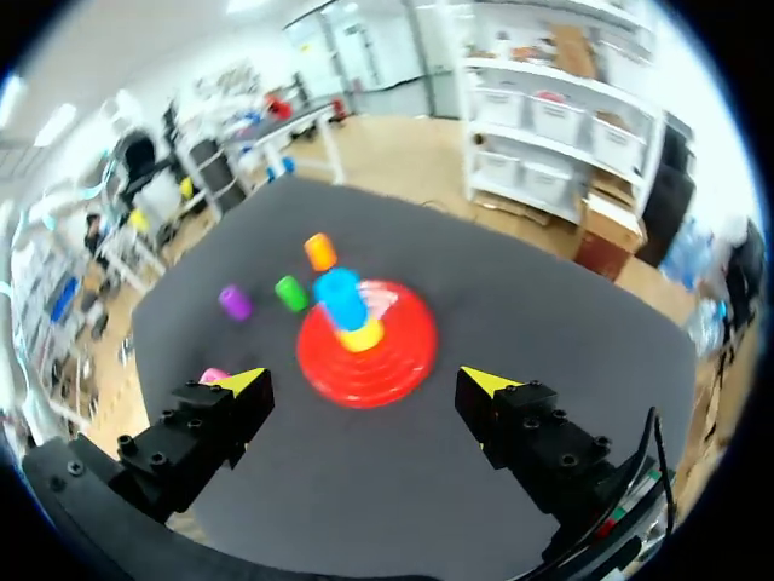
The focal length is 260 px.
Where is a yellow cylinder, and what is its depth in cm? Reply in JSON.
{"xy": [367, 338], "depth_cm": 28.4}
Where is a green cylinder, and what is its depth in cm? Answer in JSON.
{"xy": [292, 293], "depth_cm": 35.9}
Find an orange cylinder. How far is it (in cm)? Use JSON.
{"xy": [321, 253], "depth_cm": 41.3}
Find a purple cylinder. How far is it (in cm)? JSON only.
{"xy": [235, 301], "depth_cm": 36.8}
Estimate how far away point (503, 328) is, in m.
0.30
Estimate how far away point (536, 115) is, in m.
1.00
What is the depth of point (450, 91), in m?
2.67
